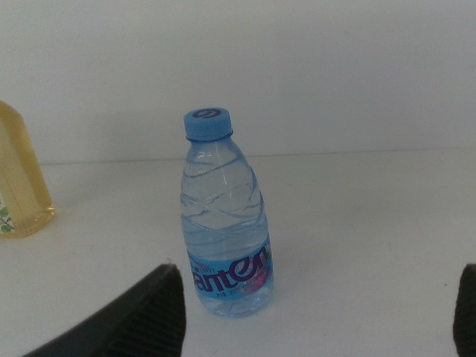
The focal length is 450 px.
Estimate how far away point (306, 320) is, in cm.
35.6
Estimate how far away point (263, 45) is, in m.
0.58
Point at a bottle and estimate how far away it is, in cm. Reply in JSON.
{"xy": [224, 222], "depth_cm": 32.4}
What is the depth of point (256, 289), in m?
0.36
